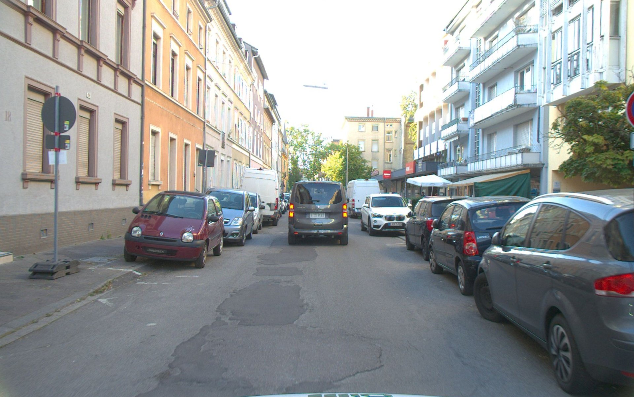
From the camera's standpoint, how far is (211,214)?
11684mm

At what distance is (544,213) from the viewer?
533 cm

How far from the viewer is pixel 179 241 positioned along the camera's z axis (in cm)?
1038

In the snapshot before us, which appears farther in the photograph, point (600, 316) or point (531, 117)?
point (531, 117)

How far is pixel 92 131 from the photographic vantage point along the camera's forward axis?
1451 cm

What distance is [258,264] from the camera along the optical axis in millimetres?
11761

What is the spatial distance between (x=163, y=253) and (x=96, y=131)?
584 cm

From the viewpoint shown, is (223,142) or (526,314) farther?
(223,142)

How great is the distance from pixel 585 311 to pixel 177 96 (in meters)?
21.3

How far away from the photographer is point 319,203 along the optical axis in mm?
15540

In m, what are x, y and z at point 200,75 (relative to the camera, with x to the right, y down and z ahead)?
(-6.28, -5.84, 27.44)

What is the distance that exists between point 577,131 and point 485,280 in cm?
582

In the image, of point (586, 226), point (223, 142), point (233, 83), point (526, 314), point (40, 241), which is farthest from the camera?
point (233, 83)

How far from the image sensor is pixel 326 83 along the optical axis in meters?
29.4

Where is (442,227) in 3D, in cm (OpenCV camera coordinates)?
(239, 61, 1058)

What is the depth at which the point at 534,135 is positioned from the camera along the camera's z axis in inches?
1034

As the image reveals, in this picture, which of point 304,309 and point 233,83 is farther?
point 233,83

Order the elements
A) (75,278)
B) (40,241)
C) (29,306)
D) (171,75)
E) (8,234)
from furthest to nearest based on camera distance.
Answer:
(171,75)
(40,241)
(8,234)
(75,278)
(29,306)

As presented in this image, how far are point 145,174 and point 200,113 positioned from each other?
981 cm

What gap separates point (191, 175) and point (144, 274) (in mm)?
16491

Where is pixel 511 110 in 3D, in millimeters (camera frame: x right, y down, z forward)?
(9667, -4123, 27228)

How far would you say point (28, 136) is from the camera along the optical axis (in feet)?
37.2

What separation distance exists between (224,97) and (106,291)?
90.7ft
